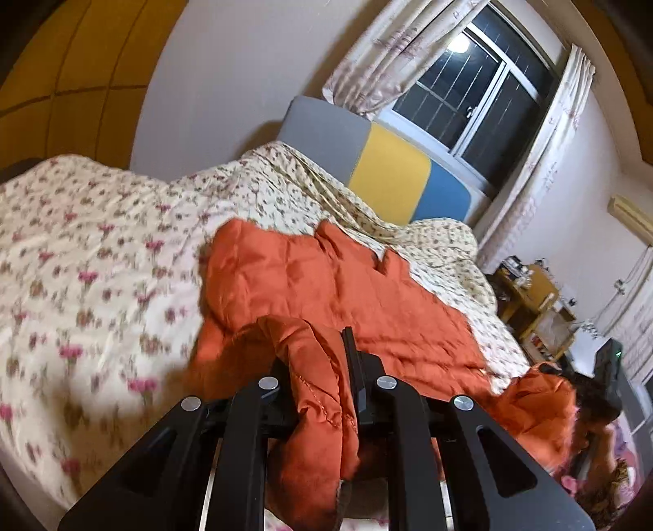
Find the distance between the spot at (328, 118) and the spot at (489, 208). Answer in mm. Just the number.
1307
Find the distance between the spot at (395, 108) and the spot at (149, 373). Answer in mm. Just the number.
1792
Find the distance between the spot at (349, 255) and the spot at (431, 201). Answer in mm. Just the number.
1013
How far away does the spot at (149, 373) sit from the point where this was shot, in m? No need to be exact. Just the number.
0.18
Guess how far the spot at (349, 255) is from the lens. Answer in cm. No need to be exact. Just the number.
45
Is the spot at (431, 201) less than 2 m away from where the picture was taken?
Yes
